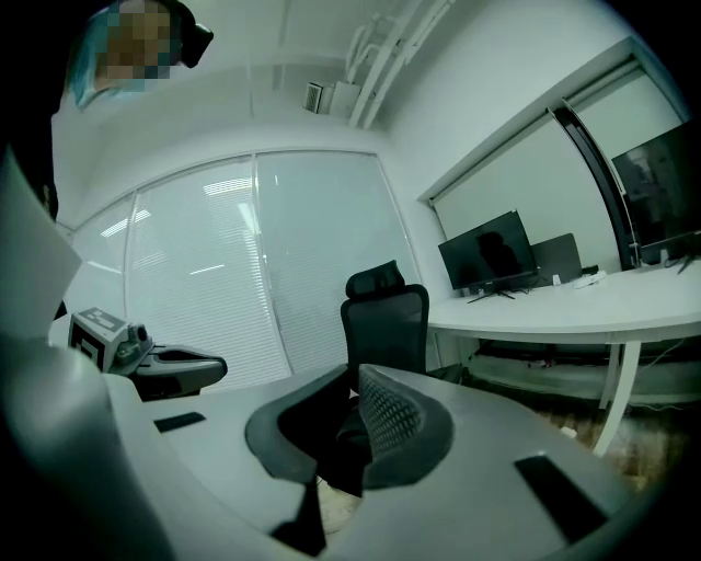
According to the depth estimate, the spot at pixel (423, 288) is seven hundred forty millimetres from the camera.
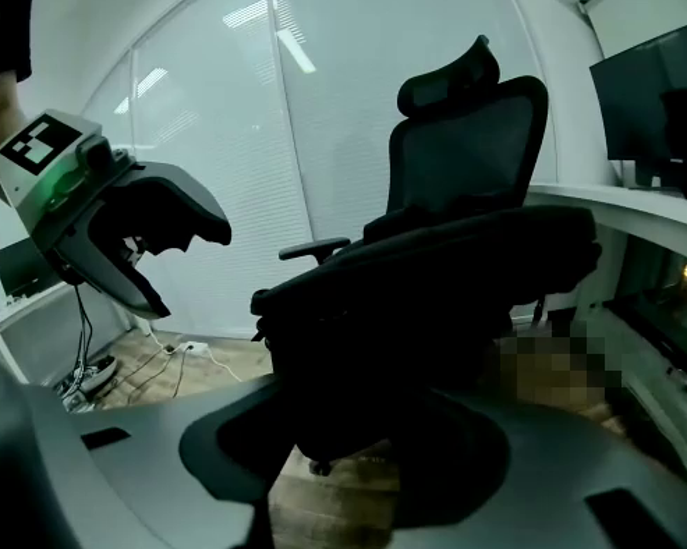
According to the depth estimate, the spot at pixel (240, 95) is seven hundred seventy-six millimetres from the camera.
